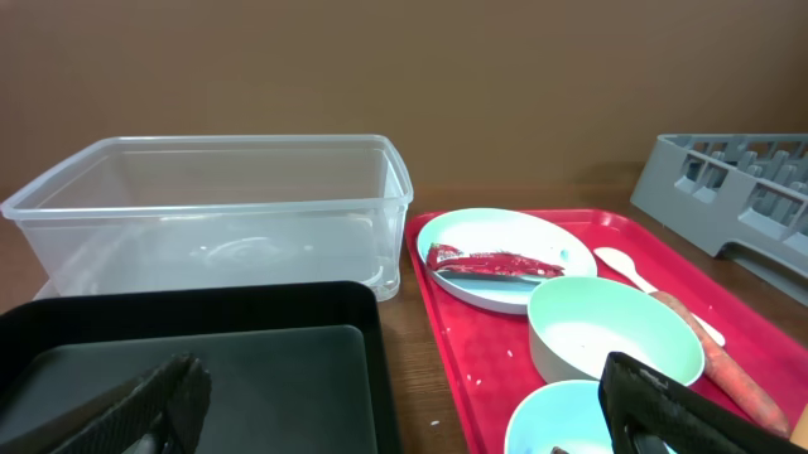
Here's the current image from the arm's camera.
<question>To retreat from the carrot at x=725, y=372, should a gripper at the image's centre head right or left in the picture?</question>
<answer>left</answer>
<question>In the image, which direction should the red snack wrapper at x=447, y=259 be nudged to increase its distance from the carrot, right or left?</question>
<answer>left</answer>
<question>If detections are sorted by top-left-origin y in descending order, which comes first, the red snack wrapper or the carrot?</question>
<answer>the carrot</answer>
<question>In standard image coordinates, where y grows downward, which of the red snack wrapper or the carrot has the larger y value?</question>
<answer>the carrot</answer>
